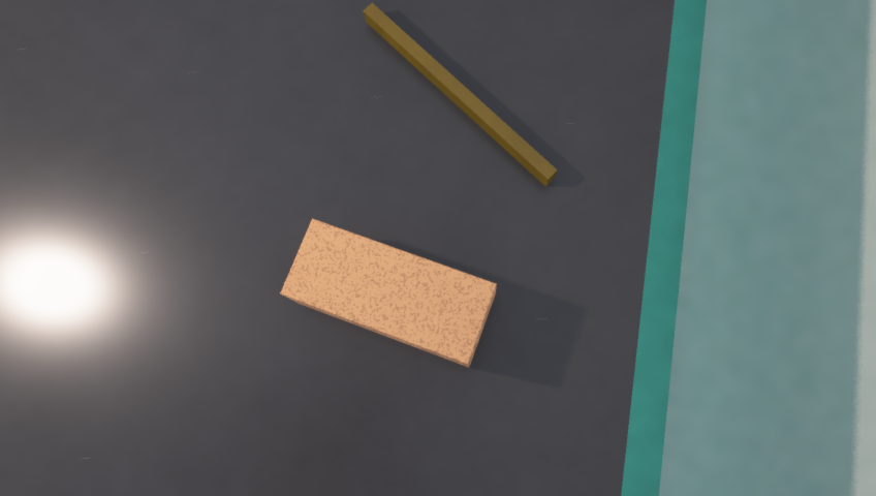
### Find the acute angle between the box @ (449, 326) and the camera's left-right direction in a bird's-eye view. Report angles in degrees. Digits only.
21

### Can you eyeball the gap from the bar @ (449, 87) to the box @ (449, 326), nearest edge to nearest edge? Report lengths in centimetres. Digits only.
11

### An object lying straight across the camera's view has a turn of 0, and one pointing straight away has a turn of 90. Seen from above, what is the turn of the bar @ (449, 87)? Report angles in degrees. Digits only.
46

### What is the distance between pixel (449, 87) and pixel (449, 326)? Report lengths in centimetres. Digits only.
23

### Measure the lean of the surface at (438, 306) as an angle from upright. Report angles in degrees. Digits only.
90

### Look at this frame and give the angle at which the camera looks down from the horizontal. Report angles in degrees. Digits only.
76

